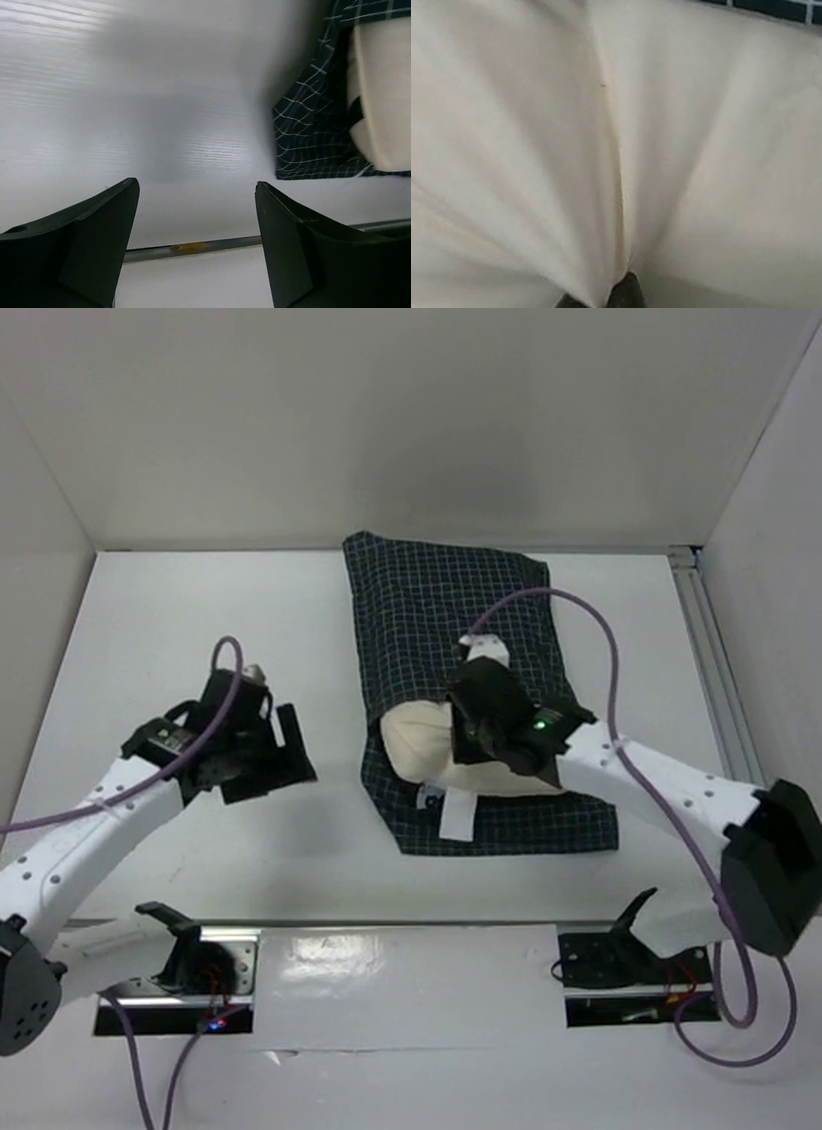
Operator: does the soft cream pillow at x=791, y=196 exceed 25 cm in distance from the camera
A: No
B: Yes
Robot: A: No
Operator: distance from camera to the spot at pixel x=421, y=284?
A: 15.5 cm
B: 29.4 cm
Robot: A: 15.5 cm
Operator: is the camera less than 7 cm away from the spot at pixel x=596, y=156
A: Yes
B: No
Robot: B: No
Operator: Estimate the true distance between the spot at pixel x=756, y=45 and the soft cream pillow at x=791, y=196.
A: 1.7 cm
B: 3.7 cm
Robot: B: 3.7 cm
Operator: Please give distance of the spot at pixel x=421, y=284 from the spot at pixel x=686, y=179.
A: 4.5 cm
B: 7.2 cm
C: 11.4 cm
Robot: B: 7.2 cm
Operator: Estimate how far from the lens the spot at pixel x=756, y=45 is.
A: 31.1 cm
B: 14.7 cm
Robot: B: 14.7 cm
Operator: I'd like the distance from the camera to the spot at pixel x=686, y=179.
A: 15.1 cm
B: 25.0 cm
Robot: A: 15.1 cm
